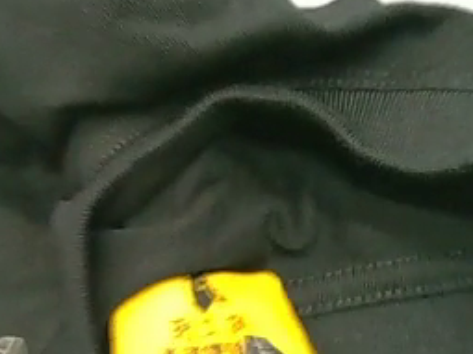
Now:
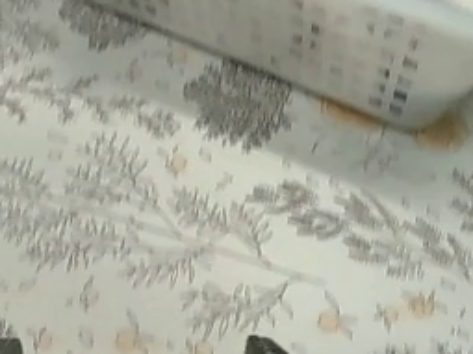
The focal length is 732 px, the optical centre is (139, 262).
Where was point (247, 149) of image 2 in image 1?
out of view
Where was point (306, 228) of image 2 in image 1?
out of view
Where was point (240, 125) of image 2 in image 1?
out of view
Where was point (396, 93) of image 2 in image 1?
out of view
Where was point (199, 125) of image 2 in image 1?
out of view
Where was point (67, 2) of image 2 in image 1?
out of view
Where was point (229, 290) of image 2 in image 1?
out of view
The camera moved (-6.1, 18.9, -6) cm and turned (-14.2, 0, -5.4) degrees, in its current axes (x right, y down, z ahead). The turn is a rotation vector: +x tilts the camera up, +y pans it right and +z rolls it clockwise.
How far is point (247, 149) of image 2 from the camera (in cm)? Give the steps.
Same point in image 1: out of view, so can't triangulate
Depth ~ 36.3 cm
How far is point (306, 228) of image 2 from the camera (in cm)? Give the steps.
Same point in image 1: out of view, so can't triangulate
Depth ~ 33.9 cm
